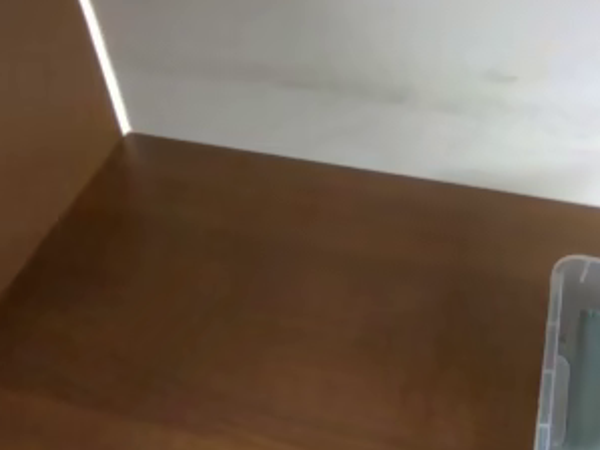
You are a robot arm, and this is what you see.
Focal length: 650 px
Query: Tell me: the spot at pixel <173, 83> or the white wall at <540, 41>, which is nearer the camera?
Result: the white wall at <540, 41>
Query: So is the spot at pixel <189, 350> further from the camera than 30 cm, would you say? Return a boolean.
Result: true
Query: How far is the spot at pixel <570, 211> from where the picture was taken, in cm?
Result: around 80.8 cm
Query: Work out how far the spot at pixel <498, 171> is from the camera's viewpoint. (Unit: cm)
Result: around 83.0 cm
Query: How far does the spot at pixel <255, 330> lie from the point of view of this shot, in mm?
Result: around 727 mm
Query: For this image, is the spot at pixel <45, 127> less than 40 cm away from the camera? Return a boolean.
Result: false
